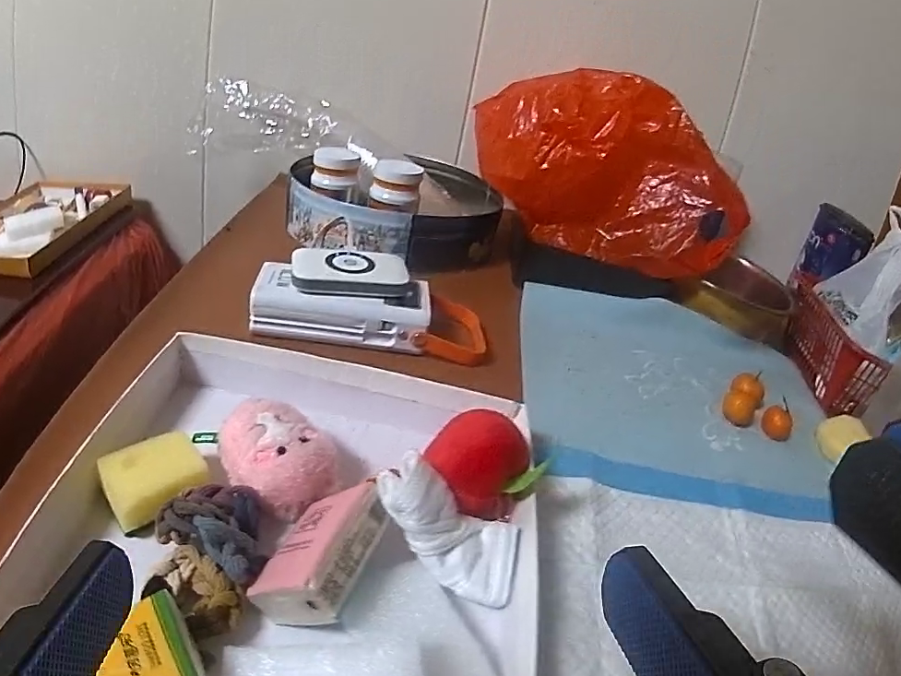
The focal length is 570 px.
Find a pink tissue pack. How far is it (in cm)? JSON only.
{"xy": [324, 565], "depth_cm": 24.7}
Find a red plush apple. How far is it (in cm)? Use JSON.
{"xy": [480, 455], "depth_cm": 30.4}
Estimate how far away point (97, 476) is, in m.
0.31
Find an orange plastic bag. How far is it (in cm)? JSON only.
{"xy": [614, 173], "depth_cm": 53.1}
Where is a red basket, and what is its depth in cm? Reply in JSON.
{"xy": [840, 349], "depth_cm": 47.6}
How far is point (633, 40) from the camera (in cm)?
61.3
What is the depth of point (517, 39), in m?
0.65
